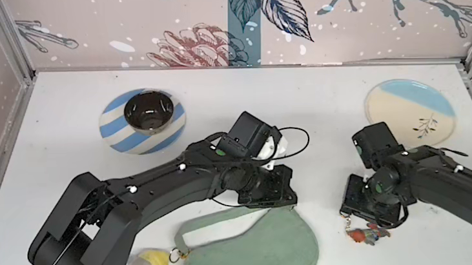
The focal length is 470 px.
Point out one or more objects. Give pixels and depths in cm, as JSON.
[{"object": "dark ceramic bowl", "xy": [139, 107], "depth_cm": 107.4}]
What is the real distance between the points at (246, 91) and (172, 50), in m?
0.233
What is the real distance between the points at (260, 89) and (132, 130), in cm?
34.5
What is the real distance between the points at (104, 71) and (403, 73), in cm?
79.0
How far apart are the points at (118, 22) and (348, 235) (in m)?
0.737
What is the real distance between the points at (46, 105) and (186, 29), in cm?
40.4
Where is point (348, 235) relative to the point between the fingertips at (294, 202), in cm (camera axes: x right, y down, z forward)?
11.1, 7.2, 3.6
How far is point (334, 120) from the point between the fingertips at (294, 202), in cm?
31.0
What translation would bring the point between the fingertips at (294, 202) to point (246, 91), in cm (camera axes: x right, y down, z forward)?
-7.7, -22.0, 30.2
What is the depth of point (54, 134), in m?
1.095
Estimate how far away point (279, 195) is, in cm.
78.8
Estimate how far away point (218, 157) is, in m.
0.697
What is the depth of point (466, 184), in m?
0.586
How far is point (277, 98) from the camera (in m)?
1.180
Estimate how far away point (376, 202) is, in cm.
79.1
